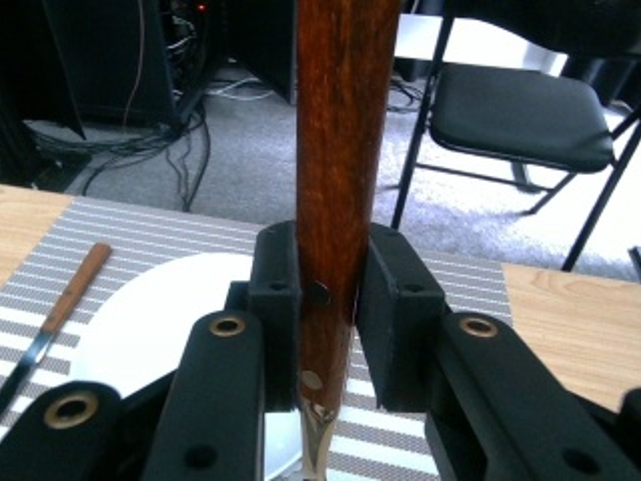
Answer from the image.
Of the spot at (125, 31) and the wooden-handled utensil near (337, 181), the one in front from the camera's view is the wooden-handled utensil near (337, 181).
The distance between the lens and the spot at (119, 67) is 53 in.
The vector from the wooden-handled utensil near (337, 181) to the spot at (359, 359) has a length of 11 in.
